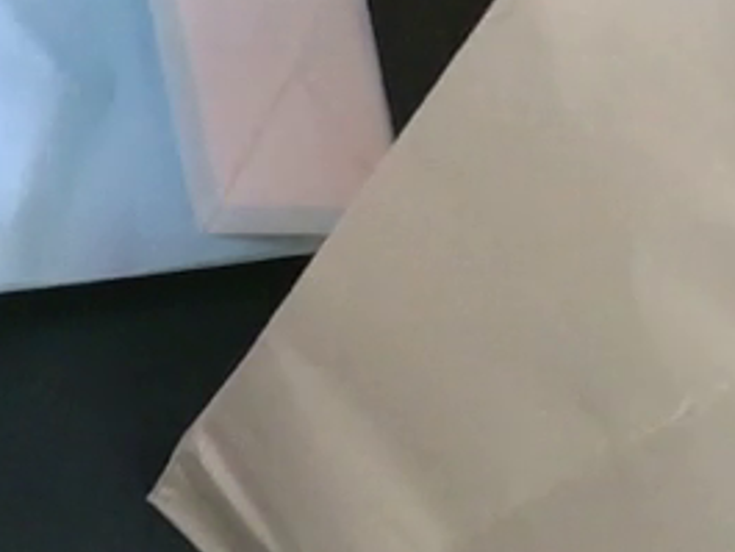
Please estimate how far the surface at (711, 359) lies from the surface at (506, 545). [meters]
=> 0.067 meters.
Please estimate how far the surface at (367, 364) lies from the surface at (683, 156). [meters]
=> 0.078 meters.
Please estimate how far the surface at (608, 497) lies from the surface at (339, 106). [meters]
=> 0.209 meters.
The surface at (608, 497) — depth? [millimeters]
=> 178 millimeters.
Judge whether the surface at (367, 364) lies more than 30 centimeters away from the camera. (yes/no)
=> No.
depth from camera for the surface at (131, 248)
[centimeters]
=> 32.7 centimeters.
